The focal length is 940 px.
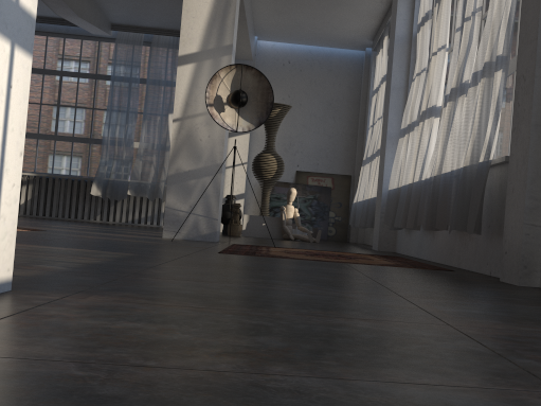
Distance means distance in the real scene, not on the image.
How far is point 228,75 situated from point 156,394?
29.2 feet

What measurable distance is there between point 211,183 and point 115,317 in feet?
27.1

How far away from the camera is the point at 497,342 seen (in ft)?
7.59

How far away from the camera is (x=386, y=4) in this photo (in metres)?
15.2

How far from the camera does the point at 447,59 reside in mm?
9947

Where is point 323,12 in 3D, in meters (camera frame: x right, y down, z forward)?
(0.92, -3.30, 16.25)

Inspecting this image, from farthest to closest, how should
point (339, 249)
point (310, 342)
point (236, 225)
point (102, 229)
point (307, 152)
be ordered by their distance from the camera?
1. point (307, 152)
2. point (236, 225)
3. point (102, 229)
4. point (339, 249)
5. point (310, 342)

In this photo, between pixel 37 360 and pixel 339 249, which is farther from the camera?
pixel 339 249

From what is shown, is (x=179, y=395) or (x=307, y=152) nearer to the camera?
(x=179, y=395)

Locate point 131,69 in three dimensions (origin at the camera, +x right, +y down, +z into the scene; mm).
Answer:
(-2762, -2683, 19323)

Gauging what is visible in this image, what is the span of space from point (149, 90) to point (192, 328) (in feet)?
57.1

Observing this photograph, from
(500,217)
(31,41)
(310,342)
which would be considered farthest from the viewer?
(500,217)

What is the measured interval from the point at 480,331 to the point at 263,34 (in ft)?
54.4

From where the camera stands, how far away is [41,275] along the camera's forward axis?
3534 mm

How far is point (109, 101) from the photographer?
19365 millimetres

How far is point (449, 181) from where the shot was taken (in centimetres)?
789

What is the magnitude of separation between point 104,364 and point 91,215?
17.8 meters

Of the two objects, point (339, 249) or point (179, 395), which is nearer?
point (179, 395)

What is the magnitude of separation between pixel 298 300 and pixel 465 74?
17.4 ft

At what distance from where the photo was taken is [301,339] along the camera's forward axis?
2108 millimetres

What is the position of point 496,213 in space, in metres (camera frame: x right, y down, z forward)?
(1.66, 0.08, 6.78)

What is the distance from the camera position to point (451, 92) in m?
8.29

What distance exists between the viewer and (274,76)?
19.5 metres
